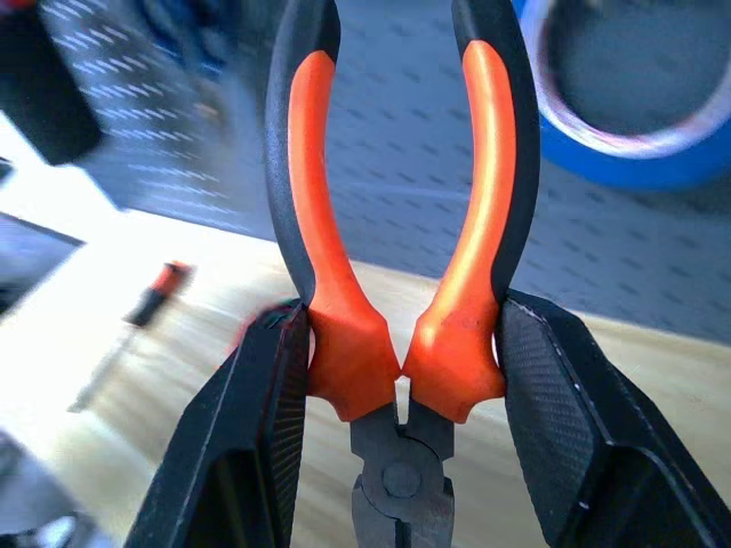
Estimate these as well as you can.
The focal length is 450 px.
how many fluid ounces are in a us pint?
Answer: 16 fluid ounces
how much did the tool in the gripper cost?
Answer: i can't tell what it cost from a photo.
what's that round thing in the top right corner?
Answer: a roll of blue tape
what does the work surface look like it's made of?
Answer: it looks like it's made of light-colored wood.
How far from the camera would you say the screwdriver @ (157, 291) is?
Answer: 50.6 centimetres
